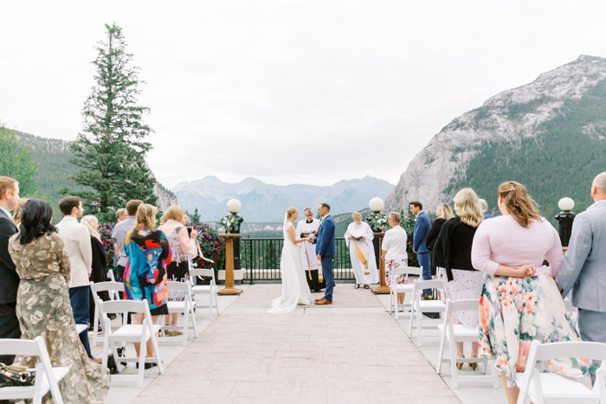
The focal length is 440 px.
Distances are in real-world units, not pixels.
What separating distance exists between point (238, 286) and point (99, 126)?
28209mm

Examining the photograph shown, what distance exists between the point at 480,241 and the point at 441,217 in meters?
3.56

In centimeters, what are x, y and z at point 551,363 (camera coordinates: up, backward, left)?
(-108, -292, -166)

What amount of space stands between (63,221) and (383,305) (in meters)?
6.01

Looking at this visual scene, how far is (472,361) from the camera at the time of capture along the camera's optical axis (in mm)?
4410

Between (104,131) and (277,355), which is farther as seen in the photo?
(104,131)

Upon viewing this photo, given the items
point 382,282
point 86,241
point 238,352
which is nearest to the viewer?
point 86,241

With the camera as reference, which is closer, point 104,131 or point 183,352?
point 183,352

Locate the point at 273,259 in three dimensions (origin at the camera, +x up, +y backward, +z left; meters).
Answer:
(-1.72, -13.20, 0.90)

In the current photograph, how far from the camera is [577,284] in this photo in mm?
3328

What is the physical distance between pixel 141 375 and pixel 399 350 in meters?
3.07

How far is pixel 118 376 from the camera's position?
4.28 m

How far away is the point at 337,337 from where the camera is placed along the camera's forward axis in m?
6.19

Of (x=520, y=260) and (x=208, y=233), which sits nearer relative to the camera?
(x=520, y=260)

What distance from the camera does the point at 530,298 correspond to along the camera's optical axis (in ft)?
9.94

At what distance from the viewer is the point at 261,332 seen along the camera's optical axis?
654 centimetres

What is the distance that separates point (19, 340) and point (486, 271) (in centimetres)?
309

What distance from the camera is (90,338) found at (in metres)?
6.27

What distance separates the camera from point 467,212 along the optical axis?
4.99m

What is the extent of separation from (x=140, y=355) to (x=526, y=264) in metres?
3.55

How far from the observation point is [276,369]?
15.8ft

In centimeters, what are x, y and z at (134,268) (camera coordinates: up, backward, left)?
(-74, -484, 186)

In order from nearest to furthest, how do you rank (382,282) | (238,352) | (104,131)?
(238,352)
(382,282)
(104,131)
